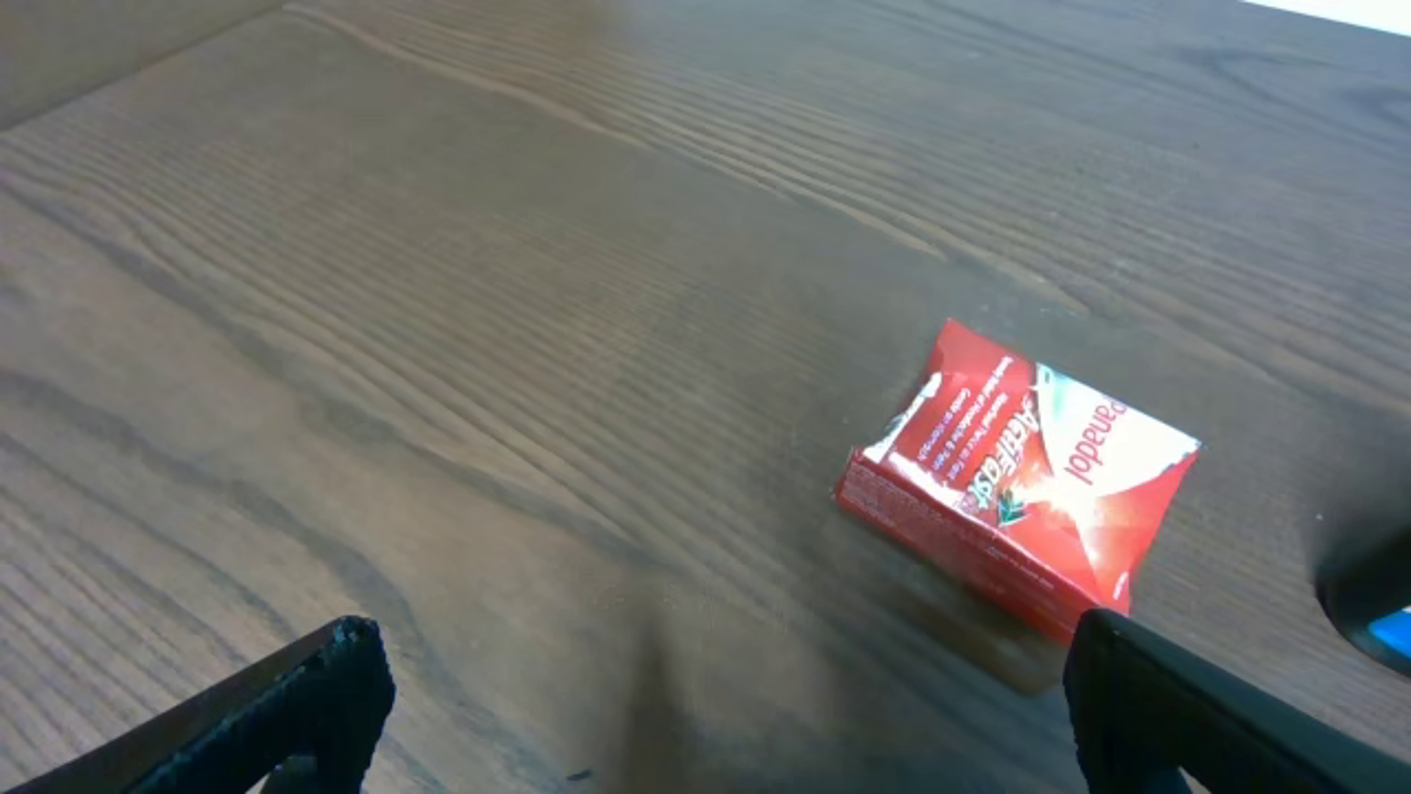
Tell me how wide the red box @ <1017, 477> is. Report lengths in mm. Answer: Somewhere near 76 mm.
